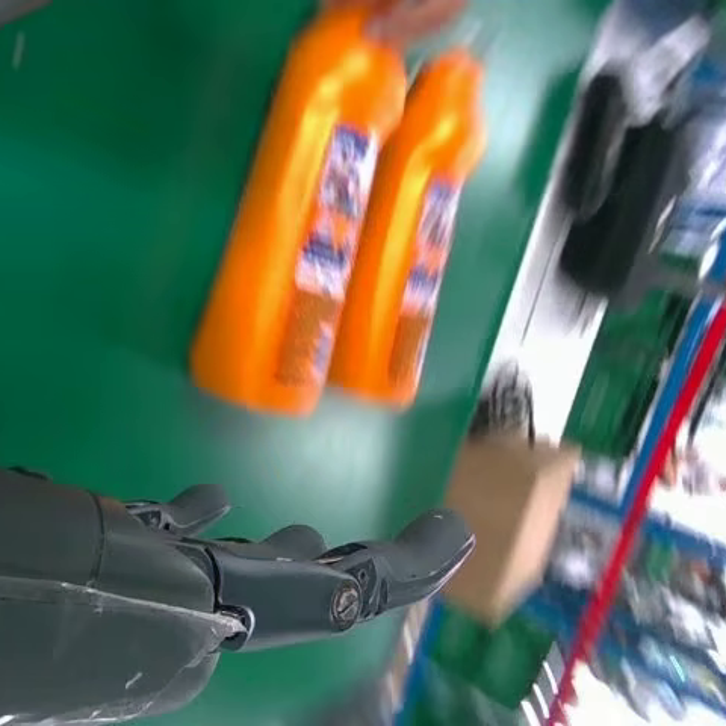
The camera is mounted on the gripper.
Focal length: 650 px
Q1. Tell me how long the label at pixel (322, 271) is, end to end.
A1. 0.161 meters

